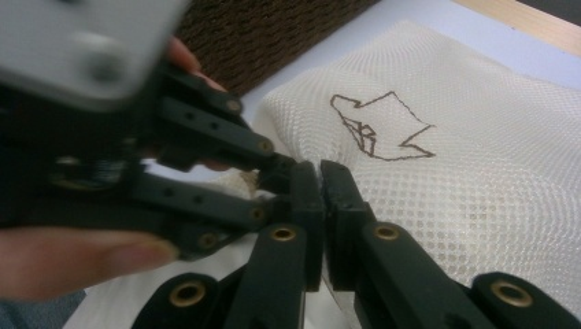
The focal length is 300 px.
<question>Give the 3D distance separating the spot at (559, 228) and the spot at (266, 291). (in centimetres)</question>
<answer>Roughly 16.6 centimetres in a straight line.</answer>
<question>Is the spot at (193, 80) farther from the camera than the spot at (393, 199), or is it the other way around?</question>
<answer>The spot at (393, 199), I'd say.</answer>
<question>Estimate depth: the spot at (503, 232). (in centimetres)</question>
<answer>That's 14.7 centimetres.</answer>
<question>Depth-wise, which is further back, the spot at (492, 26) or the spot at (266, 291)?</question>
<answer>It's the spot at (492, 26).</answer>
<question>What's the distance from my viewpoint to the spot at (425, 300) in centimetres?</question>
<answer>It's roughly 6.1 centimetres from the lens.</answer>
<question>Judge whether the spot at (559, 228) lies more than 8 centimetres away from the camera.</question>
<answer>yes</answer>
